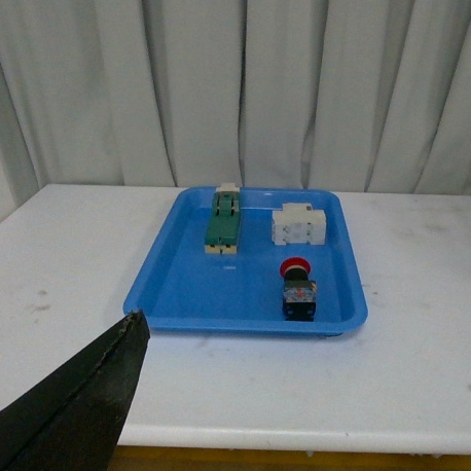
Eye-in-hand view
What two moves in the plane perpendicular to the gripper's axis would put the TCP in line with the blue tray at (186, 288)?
left by 113 millimeters and down by 251 millimeters
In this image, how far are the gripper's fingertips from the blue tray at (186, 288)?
approx 432 millimeters
